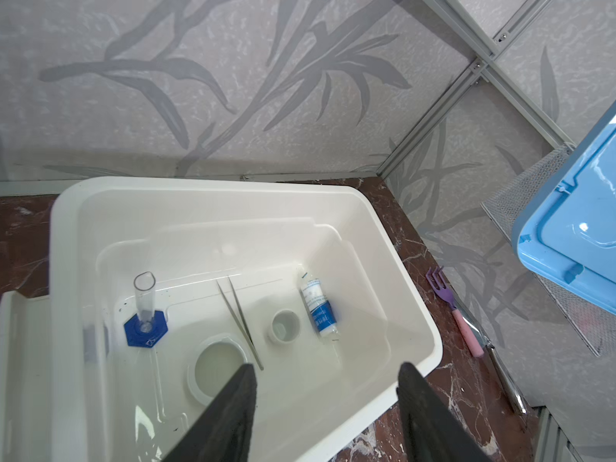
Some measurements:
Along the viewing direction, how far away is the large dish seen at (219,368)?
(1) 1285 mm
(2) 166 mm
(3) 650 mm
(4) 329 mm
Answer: 4
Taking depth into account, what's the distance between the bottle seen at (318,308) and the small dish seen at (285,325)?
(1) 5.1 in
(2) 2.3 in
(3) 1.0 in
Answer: 2
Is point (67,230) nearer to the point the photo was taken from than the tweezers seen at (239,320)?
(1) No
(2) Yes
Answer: 2
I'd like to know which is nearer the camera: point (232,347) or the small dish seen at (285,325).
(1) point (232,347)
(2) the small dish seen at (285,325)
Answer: 1
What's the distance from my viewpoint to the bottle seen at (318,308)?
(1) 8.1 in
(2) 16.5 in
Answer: 2
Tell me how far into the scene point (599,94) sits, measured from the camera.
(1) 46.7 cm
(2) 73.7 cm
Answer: 1
